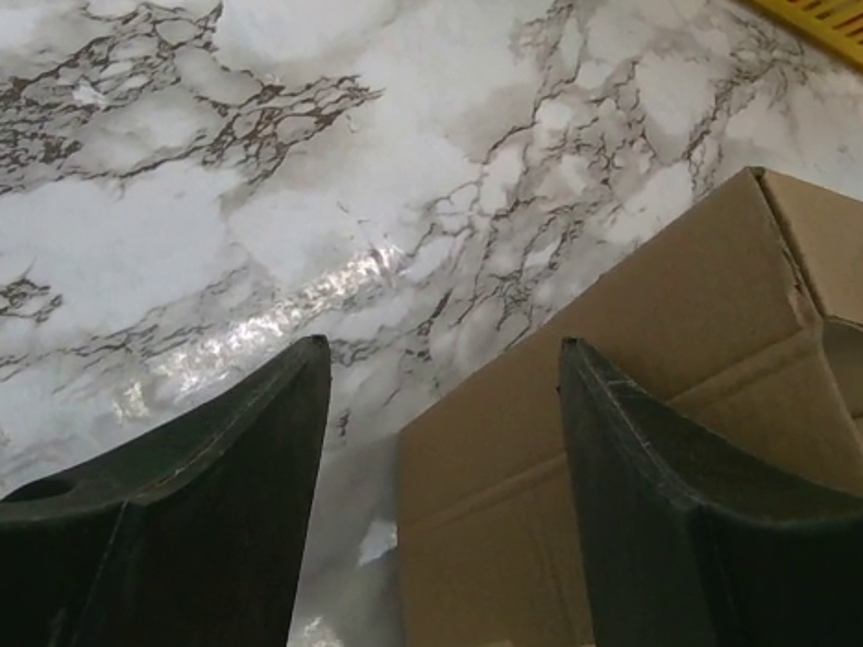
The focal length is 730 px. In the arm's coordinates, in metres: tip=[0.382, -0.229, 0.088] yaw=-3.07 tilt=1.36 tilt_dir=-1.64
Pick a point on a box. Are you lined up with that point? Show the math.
Box: at (795, 315)
Spot straight below the gripper: (314, 419)
Offset right in the image ≈ 0.026 m
Offset up in the image ≈ -0.006 m, ignoring height (the point only appears above the landing spot because of the viewpoint)
Image right, in the arm's axes = (cos(yaw), sin(yaw)) = (cos(-3.07), sin(-3.07)) = (-0.997, -0.072)
Image up, in the arm's axes = (-sin(yaw), cos(yaw)) = (0.072, -0.997)
Move = offset right × image right + offset up × image up = 0.026 × (-0.997, -0.072) + (-0.006) × (0.072, -0.997) = (-0.026, 0.004) m
Target = tip + move = (0.382, -0.229) + (-0.026, 0.004) = (0.356, -0.225) m
Length of the move = √((-0.026)² + 0.004²) = 0.026 m
Lined up (within 0.02 m)? 0.026 ≥ 0.02, so no
